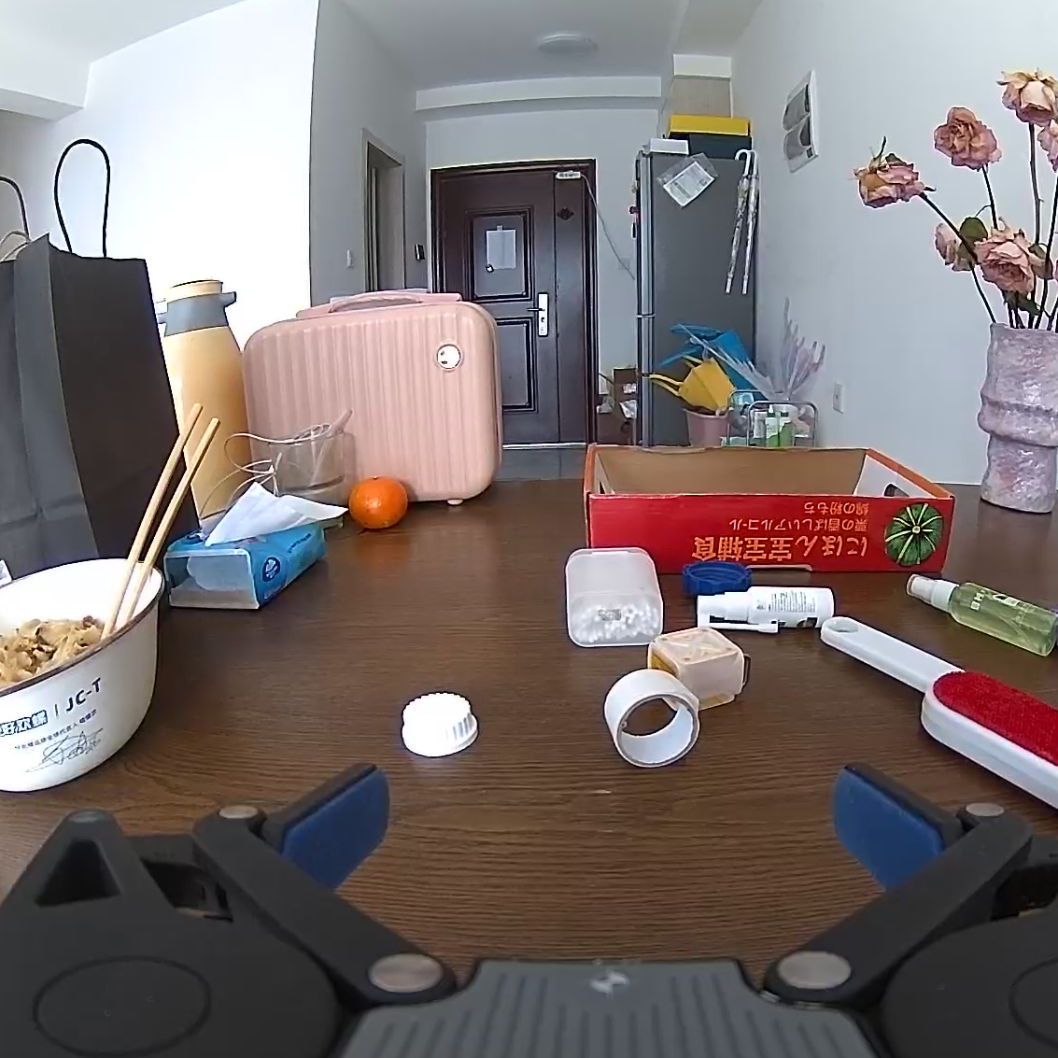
Using pixel coordinates with the origin at the top-left corner, does the white tape roll have a smaller x value than the white bottle cap @ 930,588?
Answer: Yes.
If you read the photo like a line of Hebrew text, does the red box @ 821,509 come after or before the middle?
Answer: Before.
Listing the white tape roll and the white bottle cap @ 930,588 by position from left to right, someone accidentally reversed the order. Which ended up first, the white bottle cap @ 930,588 or the white tape roll?
Answer: The white bottle cap.
If the white bottle cap @ 930,588 and the white tape roll were towed in a line straight toward the camera, would the white tape roll be in front?
Answer: Yes.
To blur out the red box @ 821,509 for privacy, which half of the image can stay sharp, left or right?
Answer: Left.
